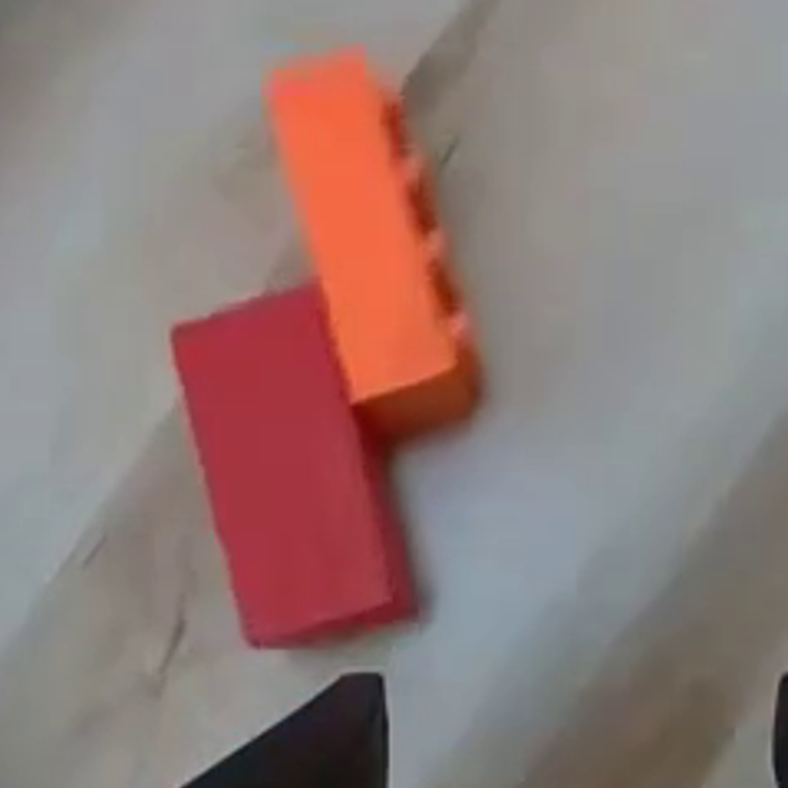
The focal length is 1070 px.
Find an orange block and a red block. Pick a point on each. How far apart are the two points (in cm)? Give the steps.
Orange block: at (377, 268), depth ≈ 19.0 cm
Red block: at (281, 469), depth ≈ 18.8 cm
Difference in the image plane ≈ 4.0 cm
Depth difference = 19.0 - 18.8 = 0.2 cm
Distance = sqrt(difference in the image plane^2 + depth difference^2) = sqrt(4.0^2 + 0.2^2) = 4.0 cm
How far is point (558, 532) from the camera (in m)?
0.21
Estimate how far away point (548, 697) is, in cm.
20.9
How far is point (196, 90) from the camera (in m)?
0.23
